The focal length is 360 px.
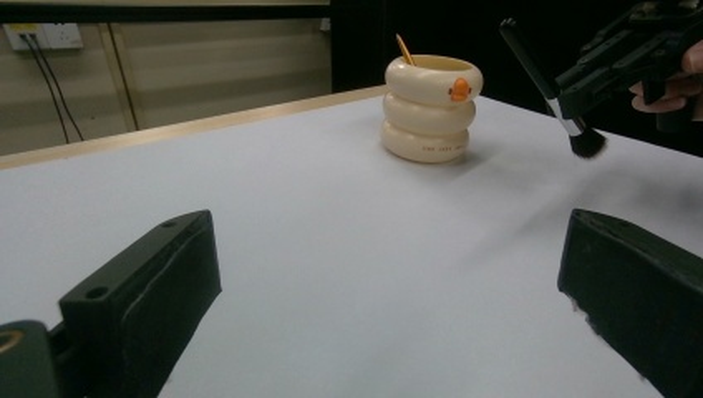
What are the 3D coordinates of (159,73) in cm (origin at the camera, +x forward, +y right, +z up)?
(136.1, -72.5, 47.8)

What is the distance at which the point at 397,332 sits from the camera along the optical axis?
205 mm

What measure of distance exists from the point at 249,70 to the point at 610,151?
1.469m

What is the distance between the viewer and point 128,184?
12.64 inches

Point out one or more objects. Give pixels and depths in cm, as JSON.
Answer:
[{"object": "holder", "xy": [431, 106], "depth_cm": 35.9}, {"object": "brush", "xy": [547, 82], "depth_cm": 25.9}]

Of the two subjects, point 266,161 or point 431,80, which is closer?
point 431,80

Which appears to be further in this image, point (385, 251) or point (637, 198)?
point (637, 198)

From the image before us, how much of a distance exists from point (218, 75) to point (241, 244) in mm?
1442

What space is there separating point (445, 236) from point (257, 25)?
154.0 centimetres

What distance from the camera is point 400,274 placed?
0.805ft

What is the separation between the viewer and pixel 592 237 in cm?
8.0

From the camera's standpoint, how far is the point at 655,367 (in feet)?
0.223

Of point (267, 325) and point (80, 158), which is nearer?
point (267, 325)

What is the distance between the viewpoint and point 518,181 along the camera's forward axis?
0.370 metres

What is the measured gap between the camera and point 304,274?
9.44 inches

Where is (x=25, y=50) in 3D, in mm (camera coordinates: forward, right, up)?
(1066, -969, 444)

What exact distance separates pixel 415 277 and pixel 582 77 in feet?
0.673

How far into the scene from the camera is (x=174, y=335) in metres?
0.069
